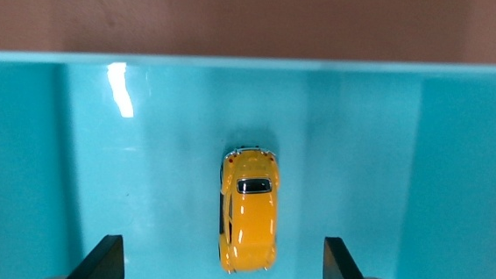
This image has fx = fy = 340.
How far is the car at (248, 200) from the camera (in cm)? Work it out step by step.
True span ≈ 9.6 cm
Edge pixels: (247, 271), (250, 148)
Span in pixels = √((250 − 247)² + (271 − 148)²) = 123 px
Distance = focal length × true span / span in pixels = 340 × 9.6 / 123 = 26.5 cm
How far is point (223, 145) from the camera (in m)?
0.275
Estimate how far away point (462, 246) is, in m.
0.267
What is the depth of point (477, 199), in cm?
25.3
